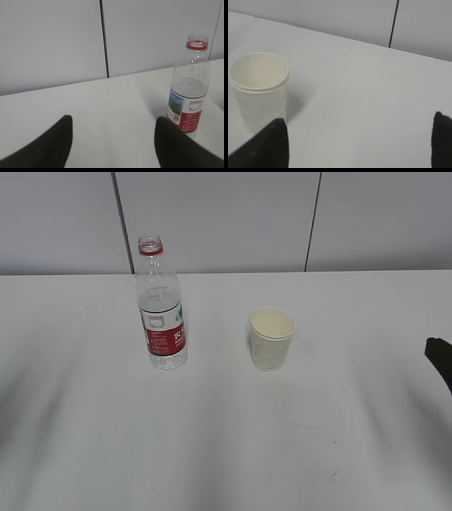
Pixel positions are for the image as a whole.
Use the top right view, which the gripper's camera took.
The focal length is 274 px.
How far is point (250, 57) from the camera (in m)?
0.347
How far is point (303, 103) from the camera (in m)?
0.412
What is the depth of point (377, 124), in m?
0.394
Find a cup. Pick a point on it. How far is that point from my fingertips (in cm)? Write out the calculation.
Where the fingertips would meet: pixel (360, 132), depth ≈ 12.1 cm
Cup: pixel (259, 88), depth ≈ 29.5 cm
Ahead = object depth - fingertip depth = 29.5 - 12.1 = 17.4 cm
Right of the fingertips ≈ -10.9 cm
Down from the fingertips ≈ -1.1 cm
Straight-line distance = sqrt(ahead^2 + right^2 + down^2) = sqrt(17.4^2 + (-10.9)^2 + (-1.1)^2) = 20.6 cm
